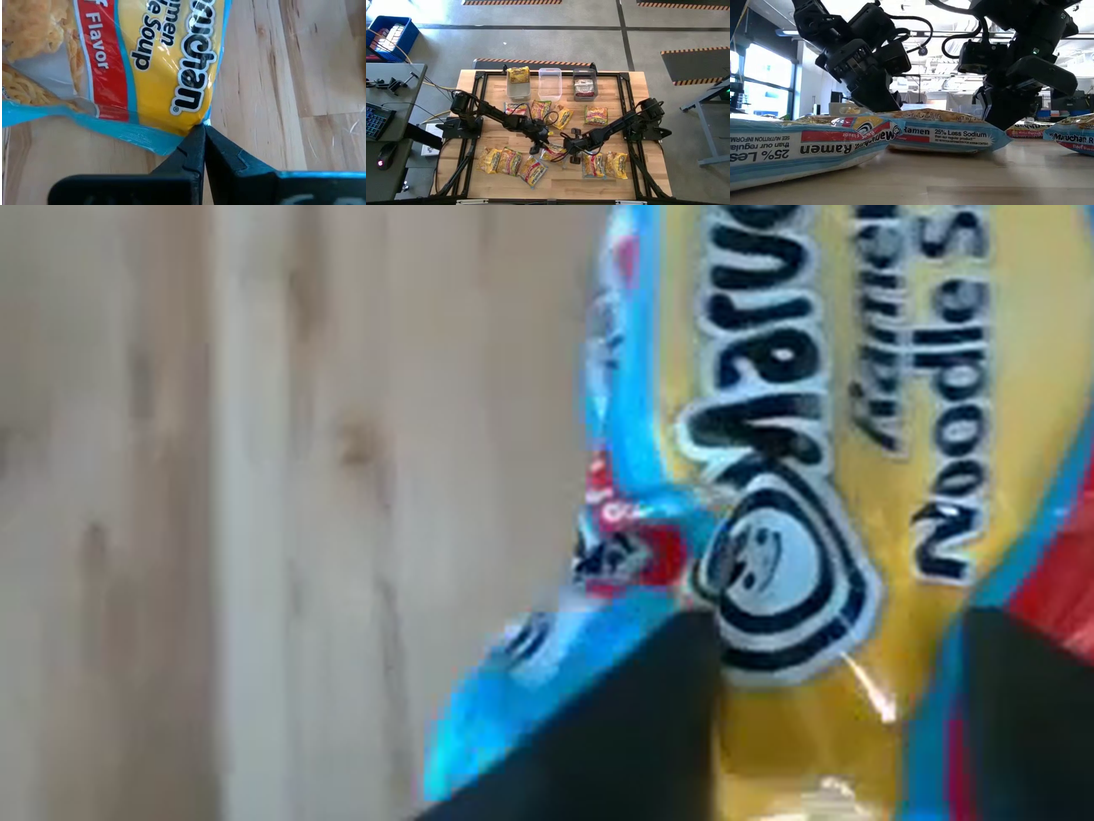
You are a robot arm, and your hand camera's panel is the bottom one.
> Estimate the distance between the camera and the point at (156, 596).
0.125 m
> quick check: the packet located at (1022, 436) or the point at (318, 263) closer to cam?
the packet located at (1022, 436)
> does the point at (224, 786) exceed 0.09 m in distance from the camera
yes
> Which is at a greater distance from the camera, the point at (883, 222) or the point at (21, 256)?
the point at (21, 256)
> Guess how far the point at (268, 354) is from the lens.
0.138 m
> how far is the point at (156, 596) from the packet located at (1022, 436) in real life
0.091 m
